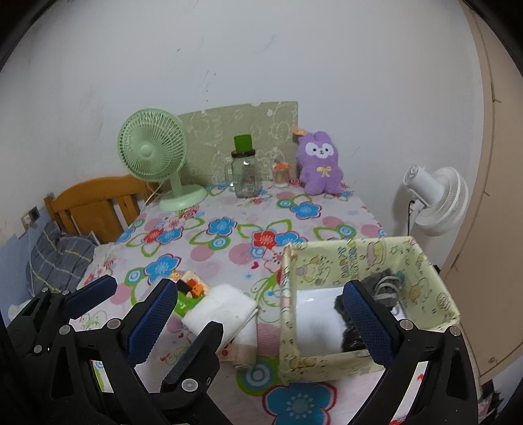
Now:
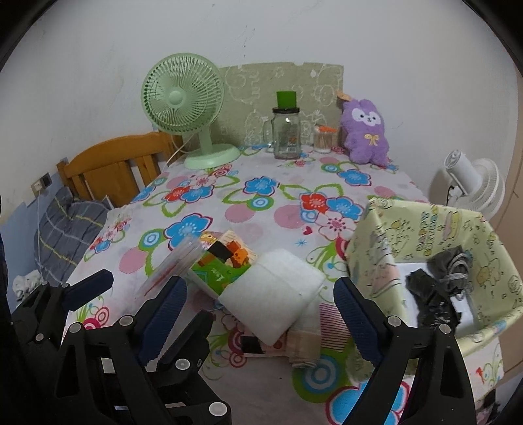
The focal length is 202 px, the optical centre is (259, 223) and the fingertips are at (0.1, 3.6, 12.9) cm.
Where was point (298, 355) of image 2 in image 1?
[237, 360]
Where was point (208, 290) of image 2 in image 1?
[176, 315]
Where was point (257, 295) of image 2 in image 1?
[206, 318]
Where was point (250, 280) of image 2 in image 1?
[202, 307]
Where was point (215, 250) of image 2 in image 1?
[179, 286]
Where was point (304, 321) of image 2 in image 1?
[241, 336]
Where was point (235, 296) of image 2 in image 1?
[192, 318]
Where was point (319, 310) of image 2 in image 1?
[256, 328]
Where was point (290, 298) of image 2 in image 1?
[229, 320]
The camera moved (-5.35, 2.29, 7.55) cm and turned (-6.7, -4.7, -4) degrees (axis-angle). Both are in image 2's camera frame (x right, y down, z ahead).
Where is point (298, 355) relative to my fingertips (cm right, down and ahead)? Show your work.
In image 1: (237, 360)
Lens distortion: too large to triangulate
Depth by eye: about 14.6 cm
Right of the camera: about 3.4 cm
Down from the camera: about 11.4 cm
Offset = (right, down, depth) - fingertips = (3.4, 11.4, 14.6) - (0.1, 3.6, 12.9) = (3.3, 7.8, 1.7) cm
Between the fingers? no
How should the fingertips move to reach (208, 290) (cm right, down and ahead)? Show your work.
In image 1: (176, 315)
Lens distortion: too large to triangulate
Depth by eye: about 19.8 cm
Right of the camera: about -5.3 cm
Down from the camera: about 6.9 cm
Offset = (right, down, depth) - fingertips = (-5.3, 6.9, 19.8) - (0.1, 3.6, 12.9) = (-5.4, 3.3, 6.9) cm
Between the fingers? no
